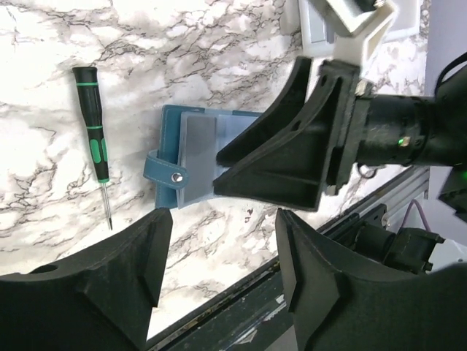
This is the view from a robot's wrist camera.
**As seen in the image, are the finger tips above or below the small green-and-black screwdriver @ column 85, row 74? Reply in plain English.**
In the image, the finger tips are below the small green-and-black screwdriver @ column 85, row 74.

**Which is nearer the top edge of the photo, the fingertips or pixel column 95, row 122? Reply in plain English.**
Pixel column 95, row 122 is closer to the top edge than the fingertips.

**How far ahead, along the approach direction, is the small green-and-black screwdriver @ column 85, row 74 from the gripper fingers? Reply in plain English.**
Ignoring sideways offset, the small green-and-black screwdriver @ column 85, row 74 is ahead of the fingertips along the approach axis by 127 mm.

